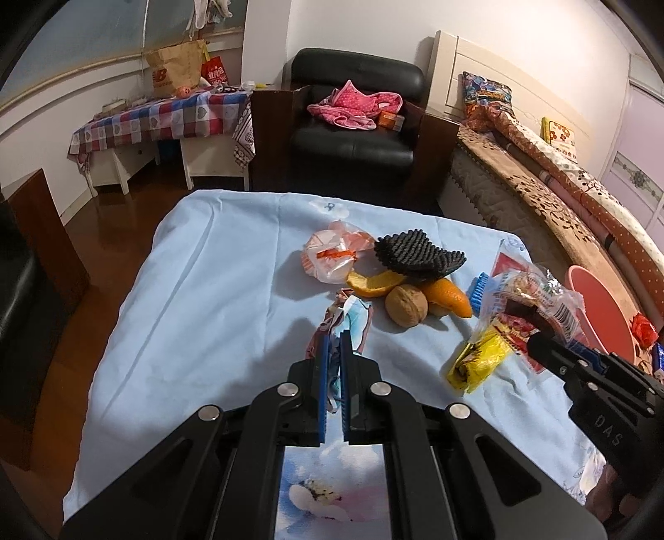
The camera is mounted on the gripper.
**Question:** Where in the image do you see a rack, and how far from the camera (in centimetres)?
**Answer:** no rack visible

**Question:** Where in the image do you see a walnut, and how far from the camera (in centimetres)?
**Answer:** (x=406, y=308), 20.8 centimetres

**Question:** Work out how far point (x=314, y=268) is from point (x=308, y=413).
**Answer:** around 15.6 centimetres

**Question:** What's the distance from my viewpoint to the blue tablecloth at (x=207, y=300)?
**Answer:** around 21.4 centimetres

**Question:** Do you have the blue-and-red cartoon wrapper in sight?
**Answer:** yes

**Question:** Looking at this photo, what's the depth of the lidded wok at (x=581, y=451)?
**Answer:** no lidded wok in this image

